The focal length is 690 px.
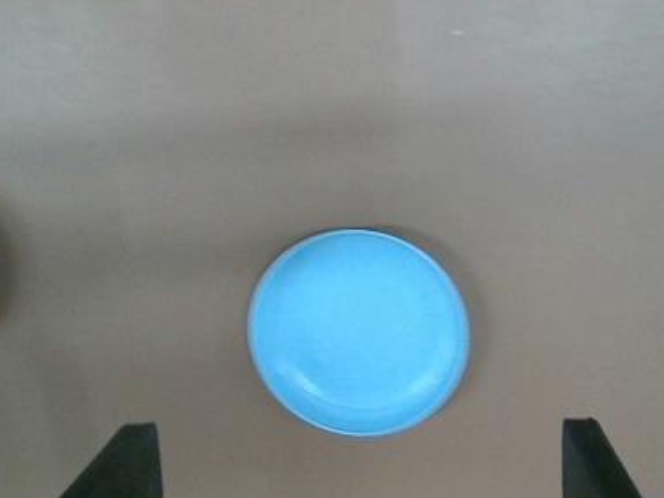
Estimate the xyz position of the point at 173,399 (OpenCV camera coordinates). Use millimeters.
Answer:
(-154, 148, 715)

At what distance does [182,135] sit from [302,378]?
256mm

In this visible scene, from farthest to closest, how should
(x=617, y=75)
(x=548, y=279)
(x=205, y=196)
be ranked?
(x=205, y=196)
(x=548, y=279)
(x=617, y=75)

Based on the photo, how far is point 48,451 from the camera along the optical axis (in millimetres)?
756

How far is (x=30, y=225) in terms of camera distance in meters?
0.696

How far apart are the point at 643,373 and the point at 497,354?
13.6 cm

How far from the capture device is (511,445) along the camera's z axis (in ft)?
2.164

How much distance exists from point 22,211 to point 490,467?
516mm

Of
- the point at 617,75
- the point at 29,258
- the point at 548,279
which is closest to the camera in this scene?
the point at 617,75

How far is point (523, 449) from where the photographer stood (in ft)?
2.159

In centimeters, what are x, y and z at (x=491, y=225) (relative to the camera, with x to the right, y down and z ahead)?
(14.5, -2.2, 60.9)

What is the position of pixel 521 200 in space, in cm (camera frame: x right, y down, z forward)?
(17.1, -4.3, 59.9)

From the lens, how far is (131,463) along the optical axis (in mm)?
142

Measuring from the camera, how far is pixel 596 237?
594 millimetres

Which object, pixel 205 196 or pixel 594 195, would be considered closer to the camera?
pixel 594 195

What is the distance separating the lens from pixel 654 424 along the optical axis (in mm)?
628

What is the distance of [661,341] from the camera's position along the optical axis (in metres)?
0.607

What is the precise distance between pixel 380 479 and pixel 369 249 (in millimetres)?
235

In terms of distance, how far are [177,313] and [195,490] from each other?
0.615 ft

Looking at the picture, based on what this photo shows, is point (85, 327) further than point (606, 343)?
Yes

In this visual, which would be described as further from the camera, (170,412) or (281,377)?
(170,412)

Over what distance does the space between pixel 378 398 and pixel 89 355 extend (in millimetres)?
292

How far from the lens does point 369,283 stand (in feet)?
2.097
